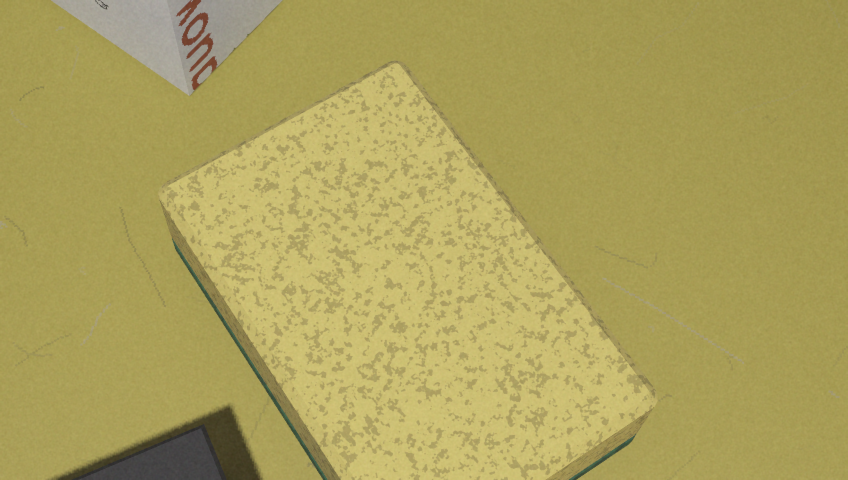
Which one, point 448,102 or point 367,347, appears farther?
point 448,102

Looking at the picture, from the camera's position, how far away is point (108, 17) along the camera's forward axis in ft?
0.980

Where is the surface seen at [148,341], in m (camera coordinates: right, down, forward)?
(-0.059, 0.022, 0.279)

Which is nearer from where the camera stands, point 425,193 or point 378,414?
point 378,414

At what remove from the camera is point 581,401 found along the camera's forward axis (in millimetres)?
248

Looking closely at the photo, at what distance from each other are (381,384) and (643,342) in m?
0.067

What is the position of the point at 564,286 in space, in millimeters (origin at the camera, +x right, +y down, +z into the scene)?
(28, 9, 258)

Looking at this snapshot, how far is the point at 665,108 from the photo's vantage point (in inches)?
12.17

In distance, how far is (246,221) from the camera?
261 millimetres

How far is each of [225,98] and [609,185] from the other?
0.092m

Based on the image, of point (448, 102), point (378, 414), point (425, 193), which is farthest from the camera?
point (448, 102)

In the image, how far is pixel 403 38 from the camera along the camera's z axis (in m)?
0.315

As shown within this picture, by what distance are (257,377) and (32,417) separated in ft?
0.155

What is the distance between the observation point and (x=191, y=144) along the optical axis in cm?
30.0

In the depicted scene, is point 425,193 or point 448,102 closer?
point 425,193

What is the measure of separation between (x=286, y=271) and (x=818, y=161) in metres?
0.131

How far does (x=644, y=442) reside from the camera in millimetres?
274

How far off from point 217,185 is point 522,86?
0.084m

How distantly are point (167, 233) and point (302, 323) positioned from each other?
0.053 m

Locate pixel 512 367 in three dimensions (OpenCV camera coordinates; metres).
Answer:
(0.017, 0.025, 0.250)

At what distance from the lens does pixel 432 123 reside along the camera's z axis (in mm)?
273

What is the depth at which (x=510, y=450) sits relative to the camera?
243 millimetres

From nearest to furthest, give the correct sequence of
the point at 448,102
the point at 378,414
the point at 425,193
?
the point at 378,414, the point at 425,193, the point at 448,102
